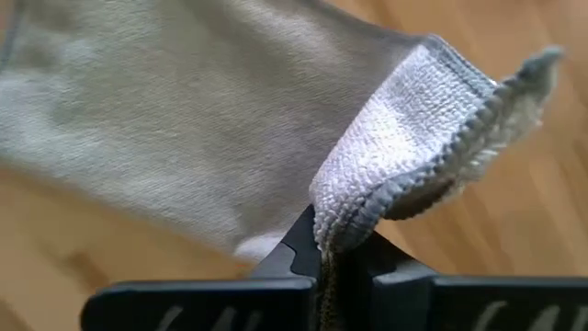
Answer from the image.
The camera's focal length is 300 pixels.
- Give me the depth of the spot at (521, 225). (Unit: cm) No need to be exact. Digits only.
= 19
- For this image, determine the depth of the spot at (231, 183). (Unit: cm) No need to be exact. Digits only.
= 17
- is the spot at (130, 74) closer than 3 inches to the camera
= no
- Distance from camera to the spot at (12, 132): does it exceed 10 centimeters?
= yes
